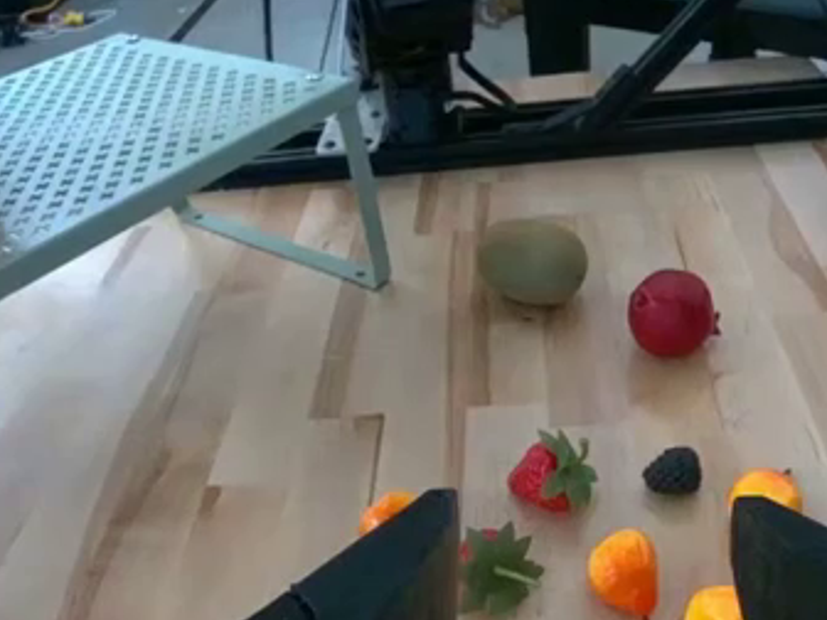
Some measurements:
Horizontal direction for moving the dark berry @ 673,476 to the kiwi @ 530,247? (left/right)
left
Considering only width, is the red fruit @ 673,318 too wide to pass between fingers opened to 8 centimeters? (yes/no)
no
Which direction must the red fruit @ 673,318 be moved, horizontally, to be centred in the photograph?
left
